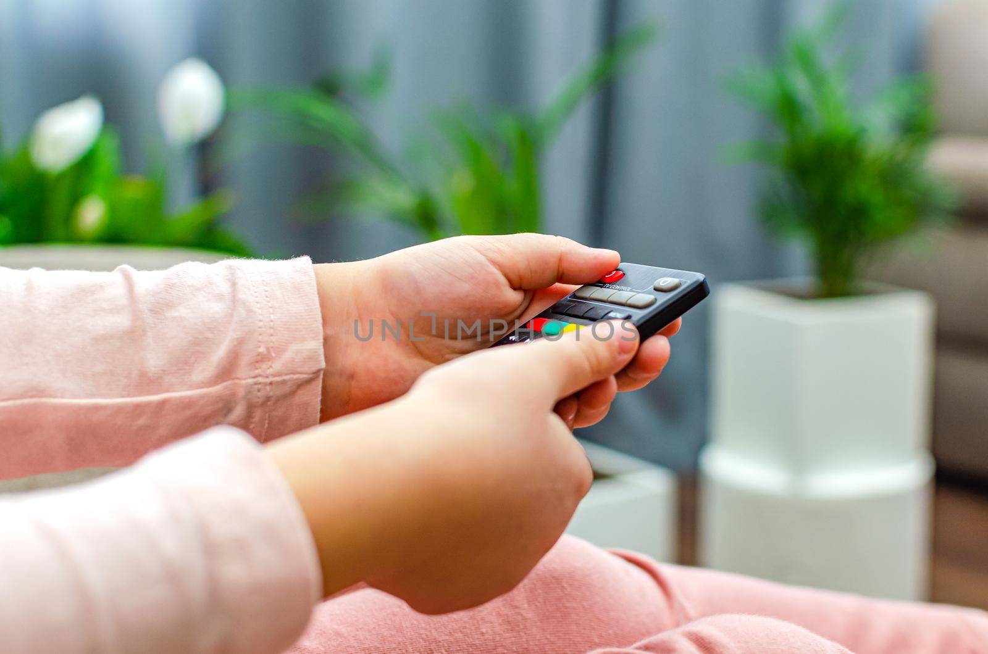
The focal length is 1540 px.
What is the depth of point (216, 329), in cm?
123.9
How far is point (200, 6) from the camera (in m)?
2.377
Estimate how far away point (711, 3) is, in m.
2.701
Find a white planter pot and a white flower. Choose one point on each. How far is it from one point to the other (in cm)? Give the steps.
White planter pot: pixel (821, 440), depth: about 209.1 cm
White flower: pixel (190, 102), depth: about 192.5 cm
Gap in the image plane: about 93.5 cm
Depth gap = 209.1 - 192.5 = 16.6 cm
Straight-line distance = sqrt(gap in the image plane^2 + depth gap^2) = sqrt(93.5^2 + 16.6^2) = 95.0 cm
